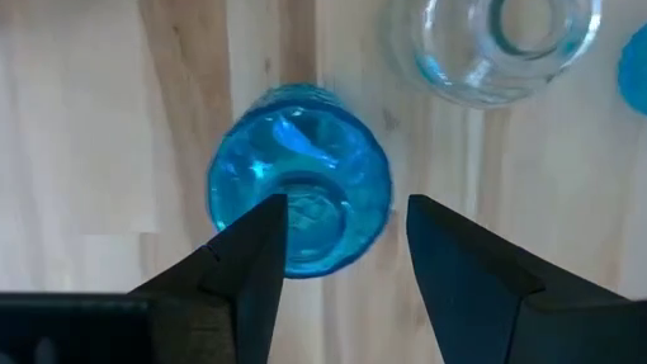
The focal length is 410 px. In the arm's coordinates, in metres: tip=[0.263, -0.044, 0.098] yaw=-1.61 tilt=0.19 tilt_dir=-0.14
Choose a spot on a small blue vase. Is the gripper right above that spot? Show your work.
Small blue vase: at (301, 179)
Going straight down, the gripper lands at: (348, 194)
Error right in the picture ≈ -0.014 m
Error up in the picture ≈ 0.005 m
Picture right, in the arm's axes = (cos(yaw), sin(yaw)) = (cos(-1.61), sin(-1.61)) = (-0.039, -0.999)
Picture up, in the arm's axes = (-sin(yaw), cos(yaw)) = (0.999, -0.039)
Move = error right * picture right + error up * picture up = -0.014 * (-0.039, -0.999) + 0.005 * (0.999, -0.039) = (0.006, 0.014) m
Target = tip + move = (0.263, -0.044) + (0.006, 0.014) = (0.269, -0.030) m
Length of the move = sqrt(0.006^2 + 0.014^2) = 0.015 m
Lined up (within 0.02 m)? 0.015 < 0.02, so yes
